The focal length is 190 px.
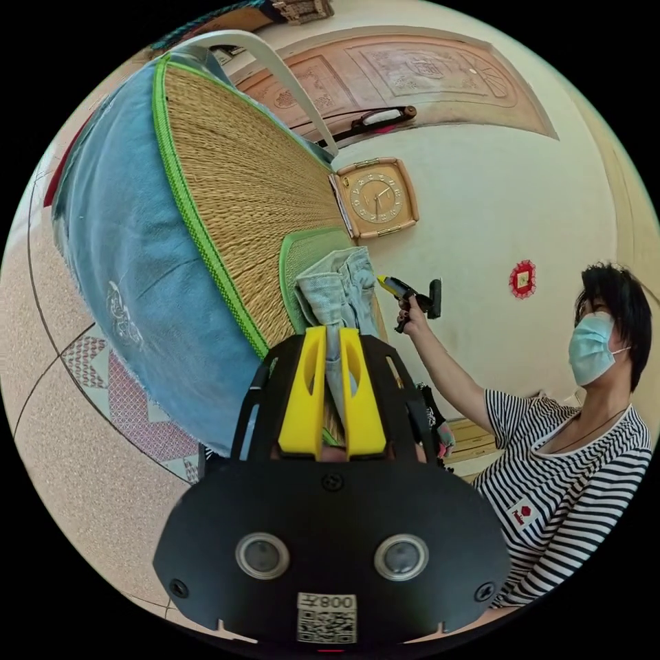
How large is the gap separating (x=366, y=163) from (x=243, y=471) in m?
1.15

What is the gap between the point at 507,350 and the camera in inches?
47.16

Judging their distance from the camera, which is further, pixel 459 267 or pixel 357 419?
pixel 459 267

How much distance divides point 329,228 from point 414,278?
0.76m

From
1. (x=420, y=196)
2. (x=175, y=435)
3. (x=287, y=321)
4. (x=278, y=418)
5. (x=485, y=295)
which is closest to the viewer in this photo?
(x=278, y=418)

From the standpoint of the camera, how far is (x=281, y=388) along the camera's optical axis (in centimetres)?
8.1

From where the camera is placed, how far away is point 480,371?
1.37 meters

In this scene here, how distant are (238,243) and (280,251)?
0.08 m

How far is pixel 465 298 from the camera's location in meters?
1.09

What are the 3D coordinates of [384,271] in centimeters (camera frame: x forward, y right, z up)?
(112.0, 31.0, 39.8)

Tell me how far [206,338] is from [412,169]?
3.956 ft

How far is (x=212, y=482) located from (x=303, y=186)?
55.2 cm

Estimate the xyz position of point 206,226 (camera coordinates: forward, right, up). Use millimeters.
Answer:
(121, -103, 89)

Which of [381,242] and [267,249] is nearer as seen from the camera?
[267,249]

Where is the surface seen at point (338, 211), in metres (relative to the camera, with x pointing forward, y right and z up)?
(0.789, 0.021, 0.579)

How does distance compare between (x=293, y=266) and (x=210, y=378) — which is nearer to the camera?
(x=210, y=378)

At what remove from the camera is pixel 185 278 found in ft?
0.42

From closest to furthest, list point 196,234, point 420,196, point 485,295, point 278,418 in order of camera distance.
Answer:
point 278,418
point 196,234
point 420,196
point 485,295

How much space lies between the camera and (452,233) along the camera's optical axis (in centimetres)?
89.8

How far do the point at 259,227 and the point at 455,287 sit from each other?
48.84 inches

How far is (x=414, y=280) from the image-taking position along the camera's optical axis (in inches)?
43.84

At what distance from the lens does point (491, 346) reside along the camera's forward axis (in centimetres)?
121.5

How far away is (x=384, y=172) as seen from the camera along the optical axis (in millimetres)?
770
